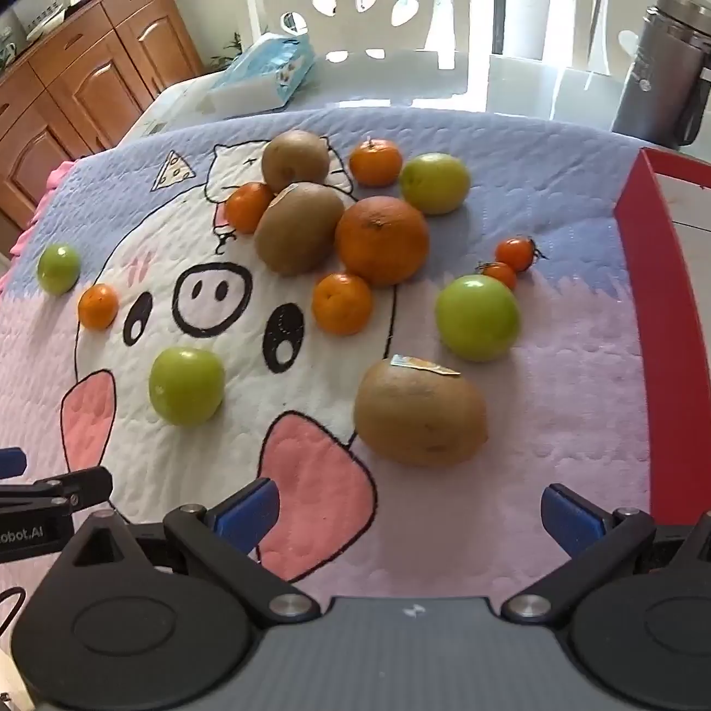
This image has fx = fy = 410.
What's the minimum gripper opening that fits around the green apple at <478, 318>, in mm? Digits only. 45
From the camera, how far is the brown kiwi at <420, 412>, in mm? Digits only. 182
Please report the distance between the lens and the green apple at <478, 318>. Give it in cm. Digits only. 20.8
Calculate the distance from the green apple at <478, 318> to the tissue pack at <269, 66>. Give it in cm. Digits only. 40.3
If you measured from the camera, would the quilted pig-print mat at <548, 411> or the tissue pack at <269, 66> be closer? quilted pig-print mat
